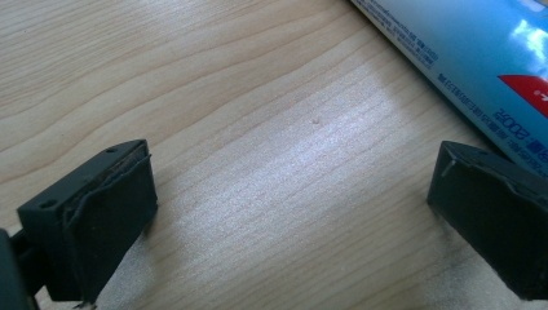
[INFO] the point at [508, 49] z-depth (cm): 8.9
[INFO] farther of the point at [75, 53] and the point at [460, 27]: point at [75, 53]
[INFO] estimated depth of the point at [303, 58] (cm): 12.3
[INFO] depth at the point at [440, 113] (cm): 11.5
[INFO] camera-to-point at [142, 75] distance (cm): 11.8
